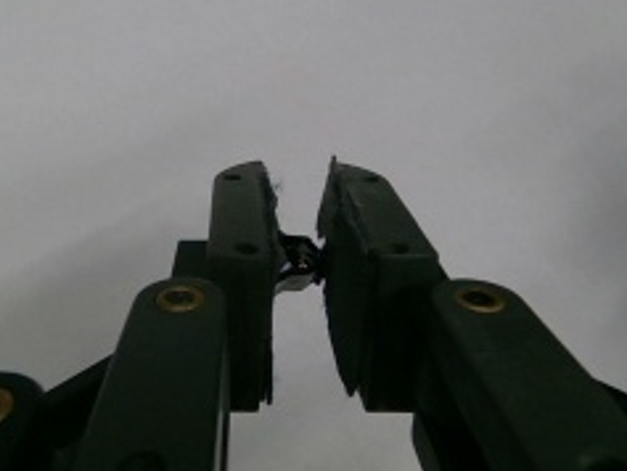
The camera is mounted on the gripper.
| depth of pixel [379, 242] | 8.4 centimetres |
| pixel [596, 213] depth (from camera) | 23.6 centimetres |
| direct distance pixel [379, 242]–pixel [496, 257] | 13.2 centimetres |
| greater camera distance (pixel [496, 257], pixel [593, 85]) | pixel [593, 85] |
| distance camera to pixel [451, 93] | 23.3 centimetres |
